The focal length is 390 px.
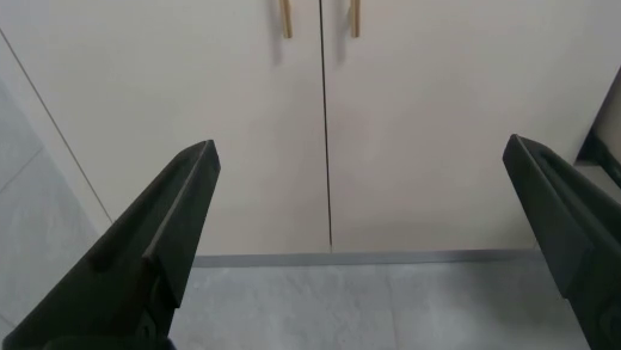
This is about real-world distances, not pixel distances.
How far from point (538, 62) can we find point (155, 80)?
1.632ft

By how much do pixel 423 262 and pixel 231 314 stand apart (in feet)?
1.36

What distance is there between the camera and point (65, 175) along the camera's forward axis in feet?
2.14

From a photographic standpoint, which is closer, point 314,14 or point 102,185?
point 314,14

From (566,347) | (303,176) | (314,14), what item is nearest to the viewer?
(314,14)

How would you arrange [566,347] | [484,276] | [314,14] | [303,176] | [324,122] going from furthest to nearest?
[484,276] > [566,347] > [303,176] > [324,122] > [314,14]

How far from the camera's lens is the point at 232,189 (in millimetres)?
657

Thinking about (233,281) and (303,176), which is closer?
(303,176)

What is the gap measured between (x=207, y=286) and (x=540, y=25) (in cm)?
75.3

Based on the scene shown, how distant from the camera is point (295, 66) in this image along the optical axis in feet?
1.66

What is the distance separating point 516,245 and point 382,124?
0.40m

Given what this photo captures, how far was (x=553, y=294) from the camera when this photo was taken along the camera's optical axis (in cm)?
78.1

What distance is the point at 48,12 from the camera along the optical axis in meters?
0.47

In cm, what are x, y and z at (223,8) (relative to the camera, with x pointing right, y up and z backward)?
(-10.0, 19.2, -45.9)

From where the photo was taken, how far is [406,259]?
0.84m

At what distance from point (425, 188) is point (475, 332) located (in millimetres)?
324

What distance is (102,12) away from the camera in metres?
0.47

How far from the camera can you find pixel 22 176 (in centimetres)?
57.5

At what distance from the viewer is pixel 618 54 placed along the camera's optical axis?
47.3 cm

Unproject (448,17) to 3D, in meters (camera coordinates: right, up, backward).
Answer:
(0.163, 0.186, -0.452)

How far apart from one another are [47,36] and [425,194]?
57.3 centimetres

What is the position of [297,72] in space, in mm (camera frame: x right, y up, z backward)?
(-16, 133, -510)
